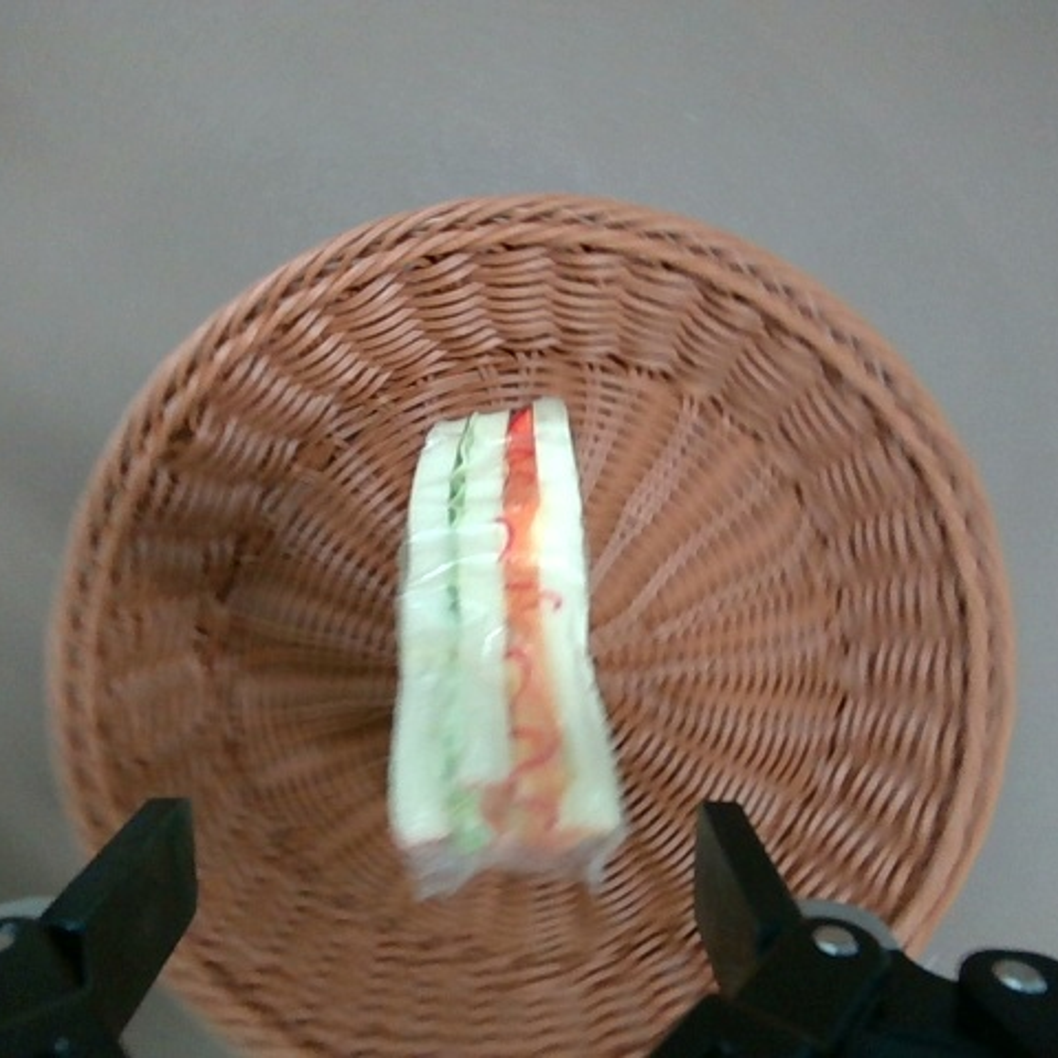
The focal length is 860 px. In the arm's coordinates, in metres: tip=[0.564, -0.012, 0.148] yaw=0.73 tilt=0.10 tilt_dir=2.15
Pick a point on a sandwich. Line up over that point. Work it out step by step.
Sandwich: at (499, 651)
Going straight down, the gripper lands at: (457, 772)
Error right in the image ≈ 0.009 m
Error up in the image ≈ 0.022 m
Image right, in the arm's axes = (cos(yaw), sin(yaw)) = (cos(0.73), sin(0.73)) = (0.745, 0.667)
Image up, in the arm's axes = (-sin(yaw), cos(yaw)) = (-0.667, 0.745)
Move = error right × image right + error up × image up = 0.009 × (0.745, 0.667) + 0.022 × (-0.667, 0.745) = (-0.008, 0.022) m
Target = tip + move = (0.564, -0.012) + (-0.008, 0.022) = (0.556, 0.010) m
Length of the move = √((-0.008)² + 0.022²) = 0.023 m
Lined up before the move (within 0.02 m)? 0.023 ≥ 0.02, so no
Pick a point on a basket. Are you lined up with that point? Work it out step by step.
Basket: at (796, 554)
Going straight down, the gripper lands at: (457, 772)
Error right in the image ≈ 0.113 m
Error up in the image ≈ 0.038 m
Image right, in the arm's axes = (cos(yaw), sin(yaw)) = (cos(0.73), sin(0.73)) = (0.745, 0.667)
Image up, in the arm's axes = (-sin(yaw), cos(yaw)) = (-0.667, 0.745)
Move = error right × image right + error up × image up = 0.113 × (0.745, 0.667) + 0.038 × (-0.667, 0.745) = (0.059, 0.104) m
Target = tip + move = (0.564, -0.012) + (0.059, 0.104) = (0.623, 0.092) m
Length of the move = √(0.059² + 0.104²) = 0.120 m
Lined up (within 0.02 m)? 0.120 ≥ 0.02, so no
